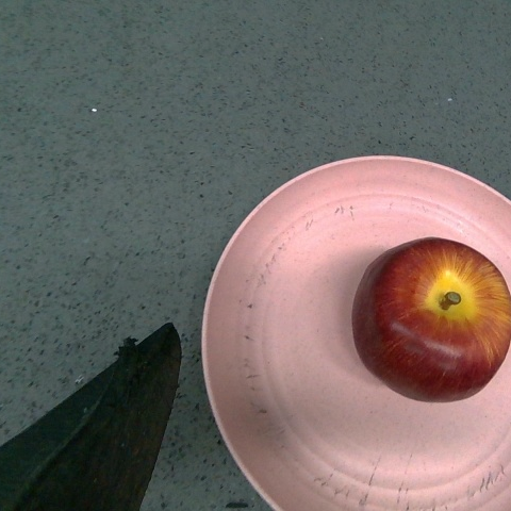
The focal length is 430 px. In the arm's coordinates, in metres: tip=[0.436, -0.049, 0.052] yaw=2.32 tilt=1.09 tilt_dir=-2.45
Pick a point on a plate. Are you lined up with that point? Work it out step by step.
Plate: at (322, 439)
Where the gripper would land if lowered straight down: (299, 440)
Offset right in the image ≈ 0.012 m
Offset up in the image ≈ 0.001 m
Image right, in the arm's axes = (cos(yaw), sin(yaw)) = (cos(2.32), sin(2.32)) = (-0.681, 0.732)
Image up, in the arm's axes = (-sin(yaw), cos(yaw)) = (-0.732, -0.681)
Move = offset right × image right + offset up × image up = 0.012 × (-0.681, 0.732) + 0.001 × (-0.732, -0.681) = (-0.009, 0.008) m
New position = tip + move = (0.436, -0.049) + (-0.009, 0.008) = (0.427, -0.041) m
Distance to move = √((-0.009)² + 0.008²) = 0.012 m
Lined up (within 0.02 m)? 0.012 < 0.02, so yes
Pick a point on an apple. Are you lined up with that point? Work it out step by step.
Apple: at (433, 302)
Where the gripper would land if lowered straight down: (299, 440)
Offset right in the image ≈ 0.051 m
Offset up in the image ≈ 0.046 m
Image right, in the arm's axes = (cos(yaw), sin(yaw)) = (cos(2.32), sin(2.32)) = (-0.681, 0.732)
Image up, in the arm's axes = (-sin(yaw), cos(yaw)) = (-0.732, -0.681)
Move = offset right × image right + offset up × image up = 0.051 × (-0.681, 0.732) + 0.046 × (-0.732, -0.681) = (-0.068, 0.006) m
New position = tip + move = (0.436, -0.049) + (-0.068, 0.006) = (0.368, -0.043) m
Distance to move = √((-0.068)² + 0.006²) = 0.068 m
Lined up (within 0.02 m)? 0.068 ≥ 0.02, so no
